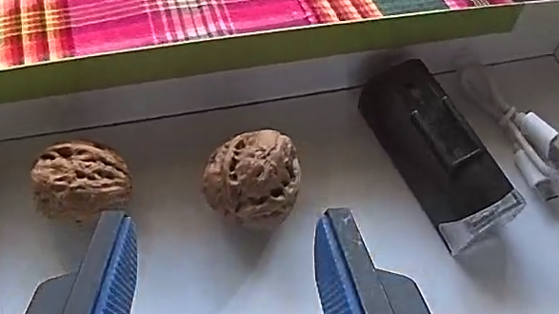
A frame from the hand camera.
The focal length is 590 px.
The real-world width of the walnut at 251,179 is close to 1.1 in.
